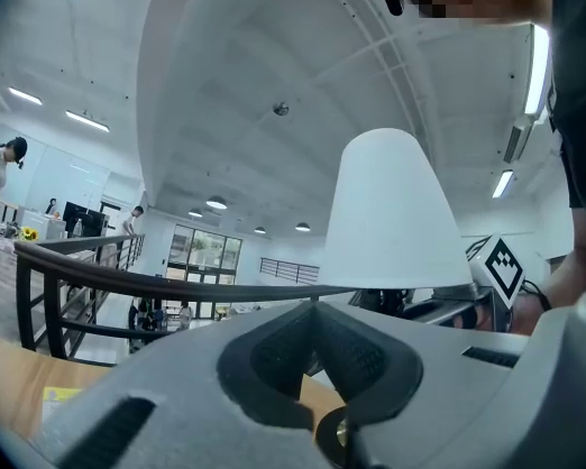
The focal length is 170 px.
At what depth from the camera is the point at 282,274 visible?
24.577 ft

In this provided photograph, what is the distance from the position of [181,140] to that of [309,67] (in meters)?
3.696

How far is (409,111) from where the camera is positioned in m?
1.879

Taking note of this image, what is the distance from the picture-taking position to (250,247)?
7.967 metres

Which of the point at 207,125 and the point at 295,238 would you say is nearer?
the point at 207,125

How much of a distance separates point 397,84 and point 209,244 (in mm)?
8482

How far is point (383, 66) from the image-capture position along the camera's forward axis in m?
1.281

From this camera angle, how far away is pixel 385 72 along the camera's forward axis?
133.3cm

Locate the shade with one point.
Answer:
(385,213)

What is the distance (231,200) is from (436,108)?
7.170 m

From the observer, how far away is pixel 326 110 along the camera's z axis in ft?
8.142

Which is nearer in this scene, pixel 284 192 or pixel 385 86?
pixel 385 86

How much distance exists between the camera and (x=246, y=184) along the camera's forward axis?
5.678 m

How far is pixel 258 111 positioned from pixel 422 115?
286.7cm

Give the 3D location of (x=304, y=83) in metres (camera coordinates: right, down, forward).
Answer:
(0.127, -2.313, 2.023)

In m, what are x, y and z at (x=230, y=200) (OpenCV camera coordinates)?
(-2.673, -1.425, 6.990)

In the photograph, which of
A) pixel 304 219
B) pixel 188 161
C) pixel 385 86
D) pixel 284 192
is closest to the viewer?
pixel 385 86

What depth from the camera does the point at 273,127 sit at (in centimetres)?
311.2
